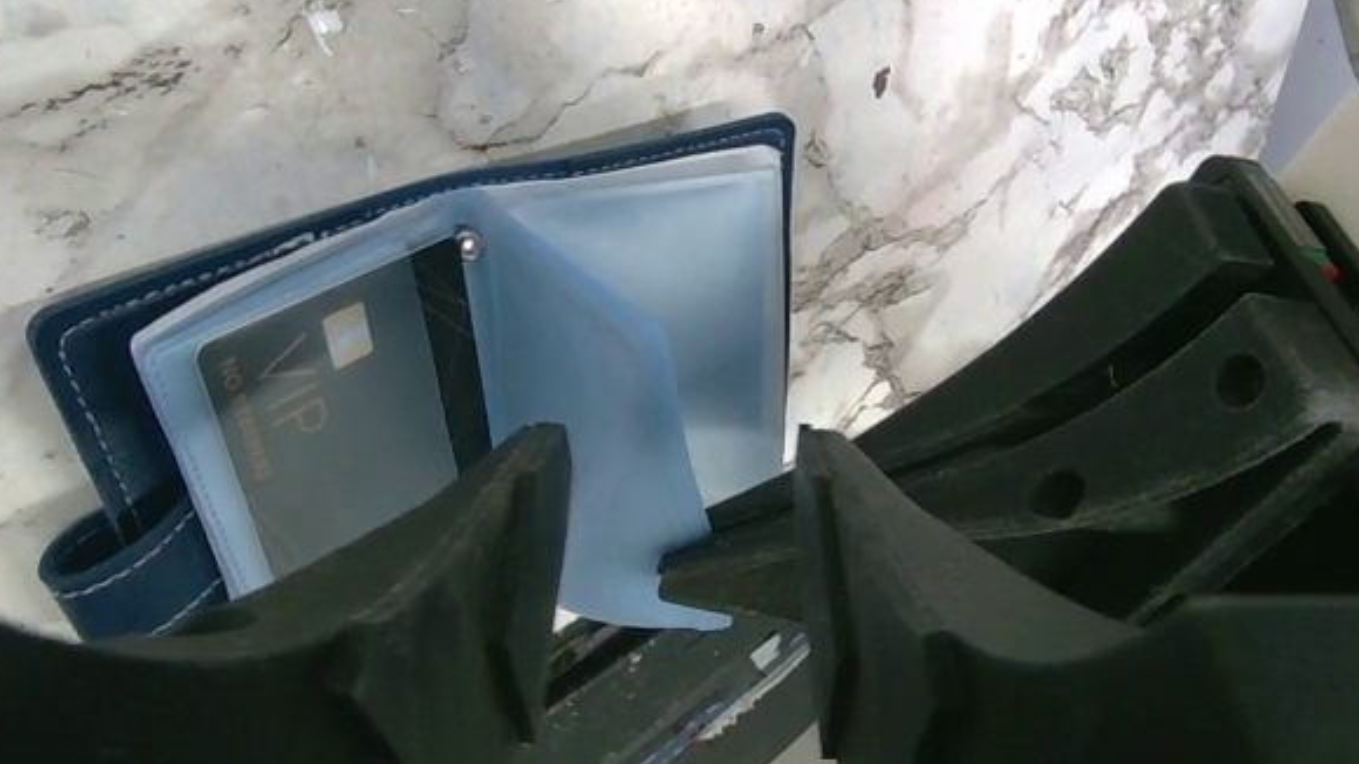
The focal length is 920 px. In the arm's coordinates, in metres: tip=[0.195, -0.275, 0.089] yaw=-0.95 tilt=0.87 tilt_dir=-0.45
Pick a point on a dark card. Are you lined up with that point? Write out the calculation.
Dark card: at (347, 401)
Going straight down, the gripper lands at: (463, 321)
Offset right in the picture: about -0.028 m
Offset up in the picture: about -0.005 m
Picture right, in the arm's axes = (cos(yaw), sin(yaw)) = (cos(-0.95), sin(-0.95)) = (0.582, -0.813)
Picture up, in the arm's axes = (-sin(yaw), cos(yaw)) = (0.813, 0.582)
Move = offset right * picture right + offset up * picture up = -0.028 * (0.582, -0.813) + (-0.005) * (0.813, 0.582) = (-0.020, 0.020) m
New position = tip + move = (0.195, -0.275) + (-0.020, 0.020) = (0.175, -0.255) m
Distance to move = sqrt((-0.020)^2 + 0.020^2) = 0.028 m
Lined up (within 0.02 m)? 0.028 >= 0.02, so no
